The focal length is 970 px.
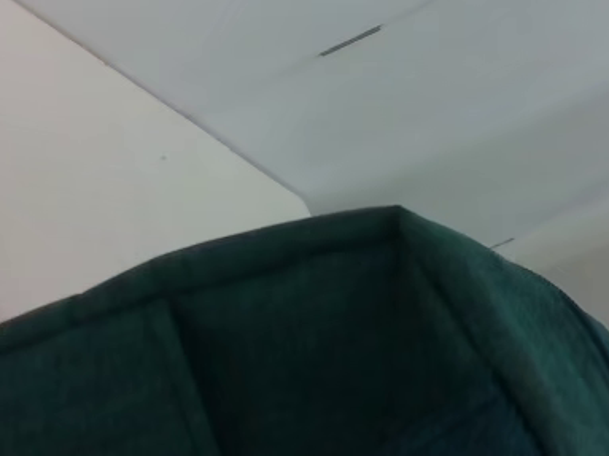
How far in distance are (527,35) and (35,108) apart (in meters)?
0.365

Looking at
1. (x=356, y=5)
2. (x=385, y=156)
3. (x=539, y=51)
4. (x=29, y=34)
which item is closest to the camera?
(x=29, y=34)

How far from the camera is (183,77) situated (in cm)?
60.9

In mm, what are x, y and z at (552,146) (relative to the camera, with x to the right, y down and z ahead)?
(242, -79, 937)

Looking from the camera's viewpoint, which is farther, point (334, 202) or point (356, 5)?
point (334, 202)

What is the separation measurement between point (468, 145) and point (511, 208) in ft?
0.873

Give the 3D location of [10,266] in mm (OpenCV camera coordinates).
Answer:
(-118, 15, 400)

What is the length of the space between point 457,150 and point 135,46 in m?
0.391

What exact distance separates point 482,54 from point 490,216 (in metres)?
0.444

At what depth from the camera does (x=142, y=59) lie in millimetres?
576

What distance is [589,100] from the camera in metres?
0.843

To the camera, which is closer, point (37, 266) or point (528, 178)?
point (37, 266)

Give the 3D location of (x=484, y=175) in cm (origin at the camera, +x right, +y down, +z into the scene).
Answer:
(18.0, -5.3, 96.4)

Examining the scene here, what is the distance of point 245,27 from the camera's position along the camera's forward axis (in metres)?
0.571

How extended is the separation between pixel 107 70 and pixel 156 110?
0.060m

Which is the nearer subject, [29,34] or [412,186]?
[29,34]

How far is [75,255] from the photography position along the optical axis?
0.455 m

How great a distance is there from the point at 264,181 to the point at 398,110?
13.0 centimetres

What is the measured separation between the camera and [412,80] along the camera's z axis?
70.4 centimetres

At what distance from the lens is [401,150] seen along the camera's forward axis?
2.734 feet

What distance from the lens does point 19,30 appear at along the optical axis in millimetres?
488

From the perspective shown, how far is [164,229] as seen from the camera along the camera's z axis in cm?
56.6

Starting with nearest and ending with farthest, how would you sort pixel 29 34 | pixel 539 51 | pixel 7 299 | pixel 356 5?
pixel 7 299, pixel 29 34, pixel 356 5, pixel 539 51
